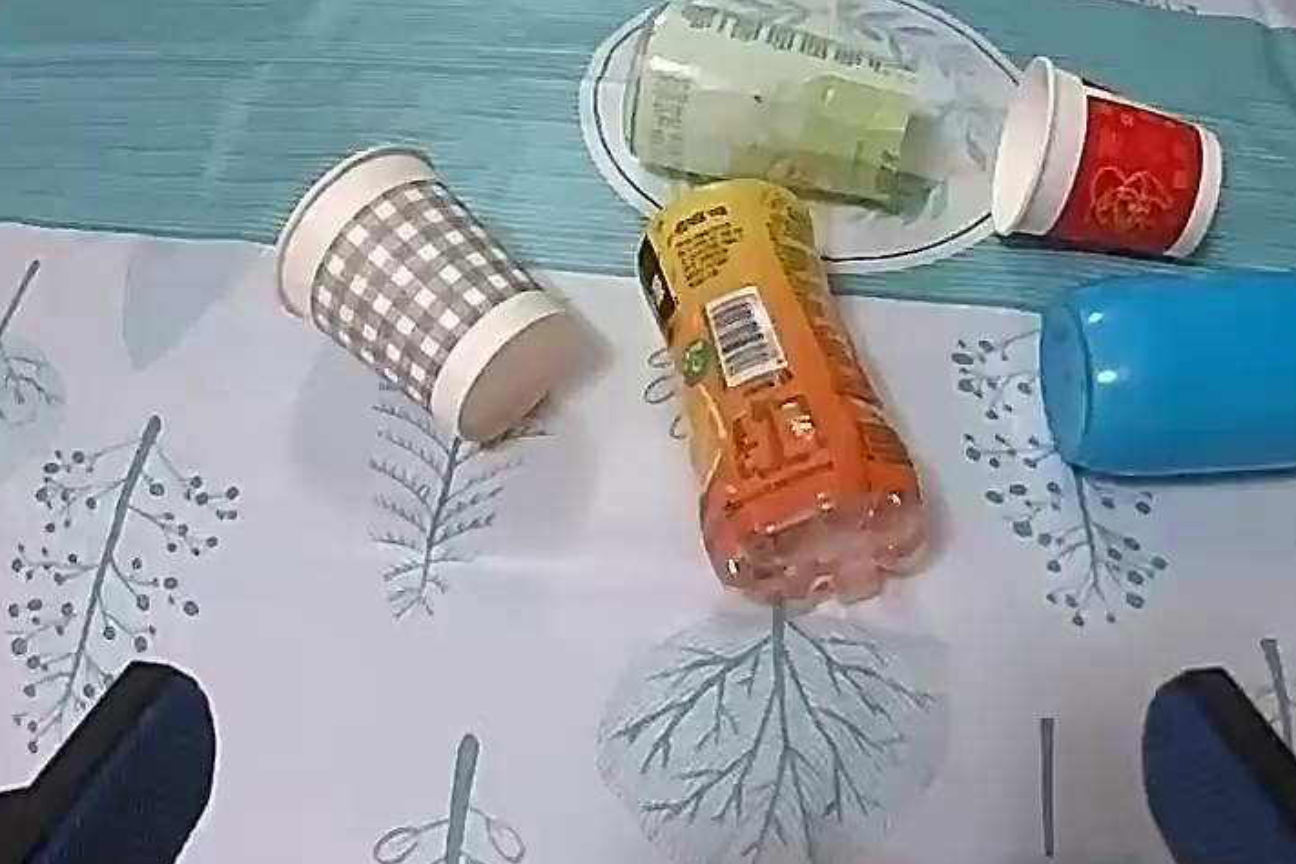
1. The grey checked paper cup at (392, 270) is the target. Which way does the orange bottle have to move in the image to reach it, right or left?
left
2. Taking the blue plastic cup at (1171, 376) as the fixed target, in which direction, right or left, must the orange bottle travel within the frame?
right
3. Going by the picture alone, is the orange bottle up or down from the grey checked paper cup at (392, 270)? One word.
down
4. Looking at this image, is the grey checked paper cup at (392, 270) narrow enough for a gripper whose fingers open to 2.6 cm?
No
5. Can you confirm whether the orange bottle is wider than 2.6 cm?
Yes
